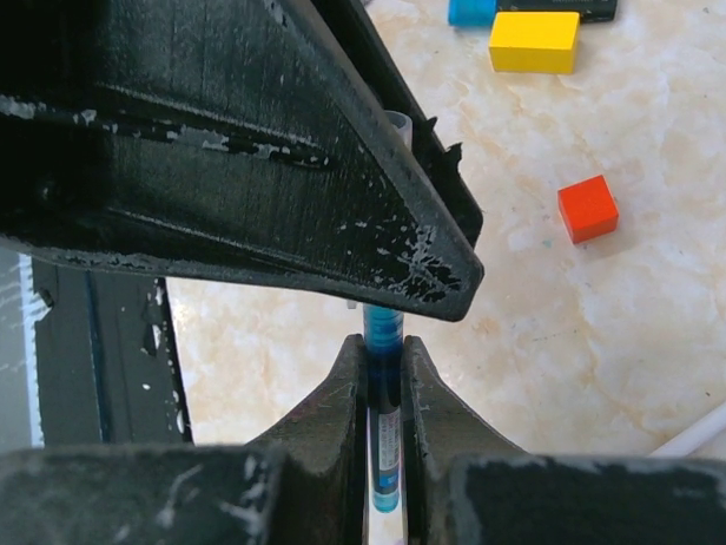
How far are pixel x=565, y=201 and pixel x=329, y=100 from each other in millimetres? 219mm
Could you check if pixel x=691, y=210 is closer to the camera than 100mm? No
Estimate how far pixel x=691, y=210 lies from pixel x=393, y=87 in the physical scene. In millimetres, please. 238mm
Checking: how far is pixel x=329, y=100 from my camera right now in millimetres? 80mm
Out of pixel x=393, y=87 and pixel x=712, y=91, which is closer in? Pixel x=393, y=87
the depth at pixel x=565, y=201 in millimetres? 266mm
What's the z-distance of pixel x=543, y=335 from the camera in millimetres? 277mm
